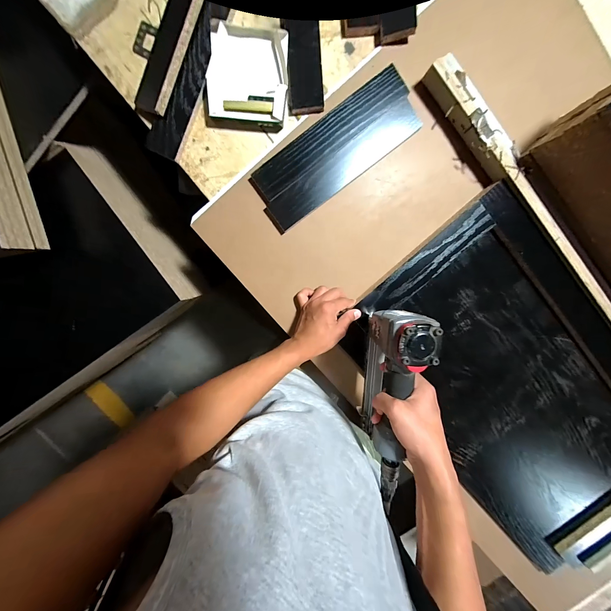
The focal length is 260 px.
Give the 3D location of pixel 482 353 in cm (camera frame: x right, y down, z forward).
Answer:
(35.3, 9.6, 52.4)

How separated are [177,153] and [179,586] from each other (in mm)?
538

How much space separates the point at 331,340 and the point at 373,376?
0.307 feet

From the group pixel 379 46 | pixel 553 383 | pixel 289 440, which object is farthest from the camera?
pixel 553 383

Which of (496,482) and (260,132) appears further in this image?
(496,482)

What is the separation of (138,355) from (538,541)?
1518 millimetres

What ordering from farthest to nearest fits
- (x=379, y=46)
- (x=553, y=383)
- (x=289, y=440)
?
1. (x=553, y=383)
2. (x=379, y=46)
3. (x=289, y=440)

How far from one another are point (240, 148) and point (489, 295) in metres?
0.529

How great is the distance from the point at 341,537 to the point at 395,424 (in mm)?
140

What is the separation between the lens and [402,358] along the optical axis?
308mm

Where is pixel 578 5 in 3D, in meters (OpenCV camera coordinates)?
(0.465, -0.512, 0.450)

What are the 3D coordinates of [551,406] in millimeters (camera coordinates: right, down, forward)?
(500, 205, 535)

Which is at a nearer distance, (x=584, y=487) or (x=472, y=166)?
(x=472, y=166)

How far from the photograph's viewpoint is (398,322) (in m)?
0.317

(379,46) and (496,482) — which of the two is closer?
(379,46)

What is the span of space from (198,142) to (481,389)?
70.9 centimetres

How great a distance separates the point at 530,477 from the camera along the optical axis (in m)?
0.554

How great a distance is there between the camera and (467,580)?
26.2 centimetres

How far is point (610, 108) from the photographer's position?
0.336m

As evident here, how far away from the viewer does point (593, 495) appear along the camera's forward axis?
562mm

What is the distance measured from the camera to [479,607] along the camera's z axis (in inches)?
10.05

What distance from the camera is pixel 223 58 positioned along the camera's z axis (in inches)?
16.35

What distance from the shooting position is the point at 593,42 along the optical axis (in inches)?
18.02
